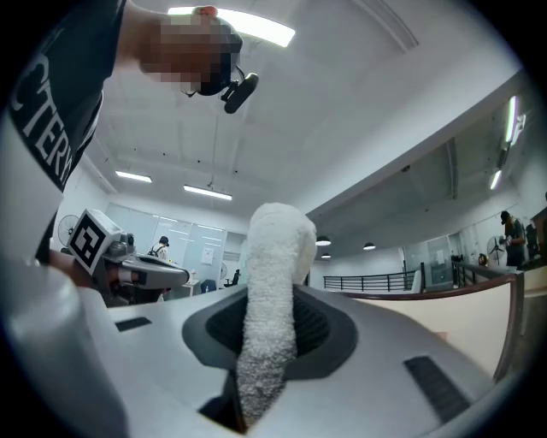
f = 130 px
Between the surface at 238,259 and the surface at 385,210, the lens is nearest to the surface at 385,210.
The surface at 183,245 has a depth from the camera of 3.38m.
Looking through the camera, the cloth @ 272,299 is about 0.07m away.
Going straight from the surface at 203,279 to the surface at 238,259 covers 2.22m.
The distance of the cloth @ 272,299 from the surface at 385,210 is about 4.93m.
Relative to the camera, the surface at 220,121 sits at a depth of 2.12m.
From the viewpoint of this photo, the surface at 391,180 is 2.42m away.
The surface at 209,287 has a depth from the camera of 3.00m.
